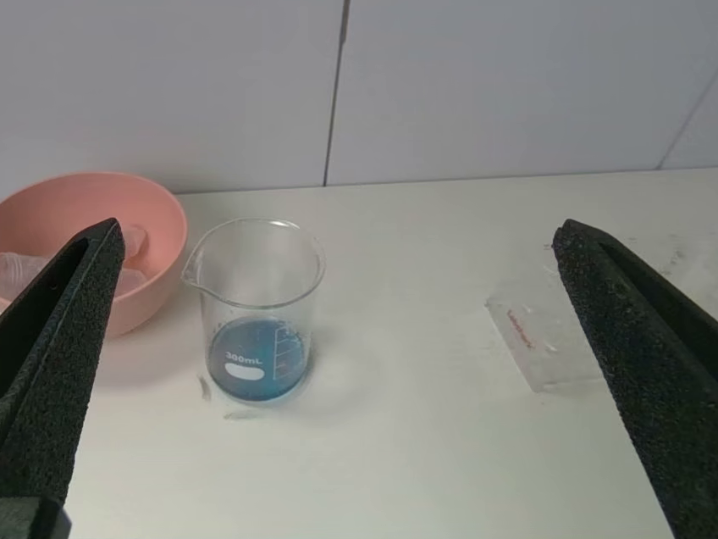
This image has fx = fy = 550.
The surface at (525,123) is at a depth of 0.585 m.
The distance from the camera to the surface at (52,99) is 0.422 m.
Straight-line distance, the surface at (366,7) to the surface at (267,391): 0.314 m.
A straight line from the surface at (525,123) to the surface at (627,230) would be 0.148 m long.
Between the surface at (627,230) and the surface at (244,489), the one lying at greater depth is the surface at (627,230).
Between the surface at (366,7) and the surface at (646,507), the object deeper in the scene is the surface at (366,7).
